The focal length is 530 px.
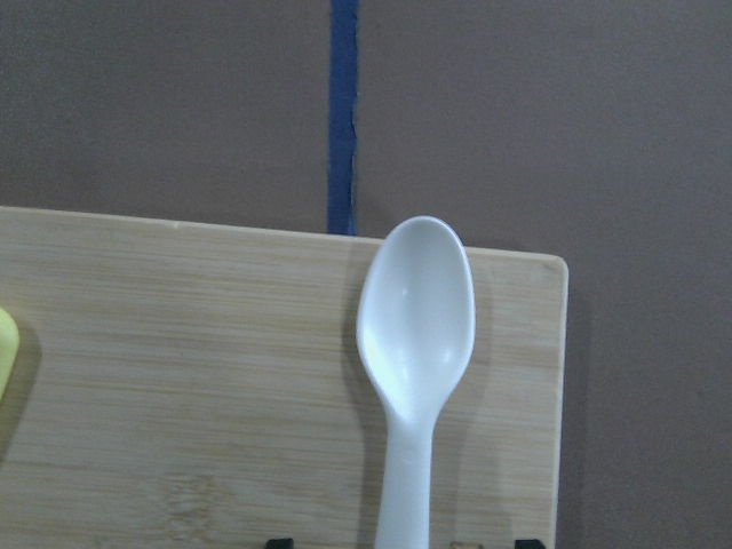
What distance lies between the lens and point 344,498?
6.17 inches

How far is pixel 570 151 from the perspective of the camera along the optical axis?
0.18 m

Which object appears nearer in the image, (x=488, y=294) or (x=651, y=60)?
(x=488, y=294)

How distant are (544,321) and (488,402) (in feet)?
0.10

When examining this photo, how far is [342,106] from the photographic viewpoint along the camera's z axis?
0.18m

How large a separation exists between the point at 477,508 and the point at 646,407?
67mm

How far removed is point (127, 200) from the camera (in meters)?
0.18

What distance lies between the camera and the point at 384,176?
180 mm

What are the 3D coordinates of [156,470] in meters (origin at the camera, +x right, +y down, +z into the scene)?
(-0.062, 0.056, 0.155)

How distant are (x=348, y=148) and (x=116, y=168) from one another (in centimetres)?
7.8

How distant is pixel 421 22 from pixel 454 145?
0.05 m

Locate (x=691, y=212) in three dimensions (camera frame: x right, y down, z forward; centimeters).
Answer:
(11.2, -2.3, 18.3)

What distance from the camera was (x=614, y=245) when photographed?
0.593ft

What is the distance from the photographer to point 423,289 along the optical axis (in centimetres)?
15.4

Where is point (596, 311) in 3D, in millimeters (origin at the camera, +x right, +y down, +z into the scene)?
(77, 11, 178)

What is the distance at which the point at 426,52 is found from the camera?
0.18 metres

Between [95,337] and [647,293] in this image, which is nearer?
[95,337]

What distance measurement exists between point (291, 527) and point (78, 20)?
181 millimetres

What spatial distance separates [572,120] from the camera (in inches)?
7.26

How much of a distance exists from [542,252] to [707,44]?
9.8 cm
